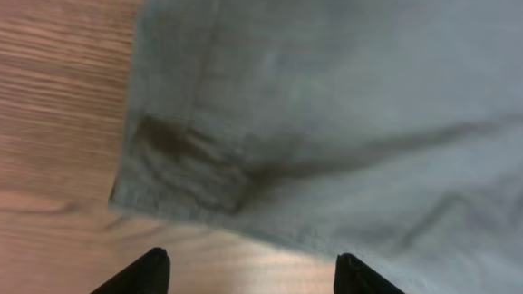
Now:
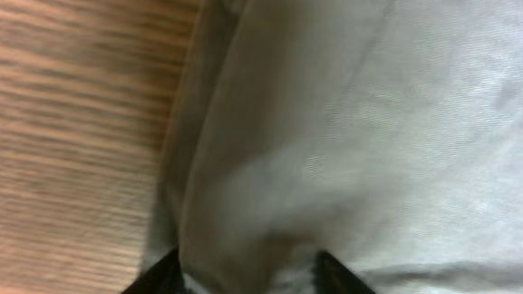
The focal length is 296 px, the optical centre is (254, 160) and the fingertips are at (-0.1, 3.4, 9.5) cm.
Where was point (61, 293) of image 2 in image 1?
[59, 199]
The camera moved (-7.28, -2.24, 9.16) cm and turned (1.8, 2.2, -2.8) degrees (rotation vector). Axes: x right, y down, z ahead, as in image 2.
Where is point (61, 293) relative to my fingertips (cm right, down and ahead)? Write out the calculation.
In image 1: (59, 199)
Lens distortion: small
Without the rotation = (59, 199) rotated by (-1.8, -2.2, 2.8) degrees = (39, 200)
Parallax in y = 200 − 293 = -93 px
Pixels from centre = 200 − 160 = 40 px
Depth = (focal length × move down − pixels from centre × move ahead) / parallax = (296 × (-2.24) − 40 × 9.16) / (-93) = (-663.04 − 366.4) / (-93) = -1029.44 / (-93) = 11.1 cm
Right of the camera ≈ -7.4 cm
Down from the camera ≈ 5.1 cm
From the fingertips = (right, down, depth) − fingertips = (-7.4, 5.1, 11.1) − (-0.1, 3.4, 9.5) = (-7.3, 1.7, 1.6) cm
Would closing now pinch that exact spot? no
